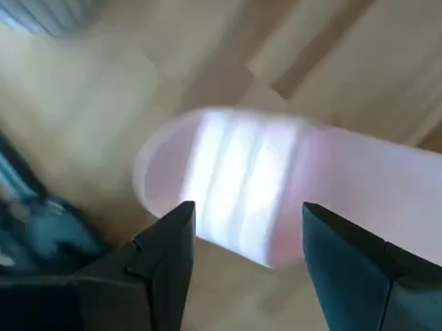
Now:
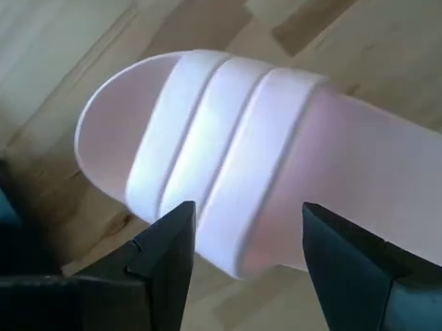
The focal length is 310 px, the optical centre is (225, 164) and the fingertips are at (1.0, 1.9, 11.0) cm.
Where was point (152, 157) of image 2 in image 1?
[194, 190]
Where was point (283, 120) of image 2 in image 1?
[282, 153]
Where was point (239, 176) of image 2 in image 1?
[256, 198]
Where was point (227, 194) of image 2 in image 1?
[249, 210]
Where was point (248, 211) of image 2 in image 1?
[267, 219]
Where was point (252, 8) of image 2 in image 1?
[253, 70]
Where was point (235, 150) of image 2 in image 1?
[251, 179]
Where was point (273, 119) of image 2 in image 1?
[275, 153]
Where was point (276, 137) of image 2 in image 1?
[279, 166]
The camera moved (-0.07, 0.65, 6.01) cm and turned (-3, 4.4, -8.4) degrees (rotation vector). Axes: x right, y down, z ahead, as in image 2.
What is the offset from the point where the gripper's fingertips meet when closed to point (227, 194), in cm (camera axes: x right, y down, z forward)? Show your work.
Match in image 1: (249, 210)
Lens distortion: small
Without the rotation = (249, 210) rotated by (3, -4.4, 8.4) degrees = (219, 195)
Parallax in x = 219 - 227 = -8 px, too small to triangulate
Estimated depth ~ 12.9 cm
Right of the camera = (x - centre x) * depth / focal length = (227 - 225) * 12.9 / 310 = 0.1 cm
Down from the camera = (y - centre y) * depth / focal length = (194 - 164) * 12.9 / 310 = 1.2 cm
Offset = (right, down, depth) - fingertips = (0.1, 1.2, 12.9) - (1.0, 1.9, 11.0) = (-0.9, -0.7, 1.9) cm
Between the fingers? no
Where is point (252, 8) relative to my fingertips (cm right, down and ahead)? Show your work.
Match in image 1: (253, 70)
Lens distortion: small
Without the rotation = (253, 70) rotated by (3, -4.4, 8.4) degrees = (244, 56)
Parallax in y = 56 - 8 = 48 px
Pixels from centre = 56 - 164 = -108 px
Depth = (focal length * move down - pixels from centre * move ahead) / parallax = (310 * 0.65 - (-108) * 6.01) / 48 = (201.5 - (-649.08)) / 48 = 850.58 / 48 = 17.7 cm
Right of the camera = (x - centre x) * depth / focal length = (252 - 225) * 17.7 / 310 = 1.5 cm
Down from the camera = (y - centre y) * depth / focal length = (8 - 164) * 17.7 / 310 = -8.9 cm
Offset = (right, down, depth) - fingertips = (1.5, -8.9, 17.7) - (1.0, 1.9, 11.0) = (0.5, -10.8, 6.7) cm
Between the fingers? no
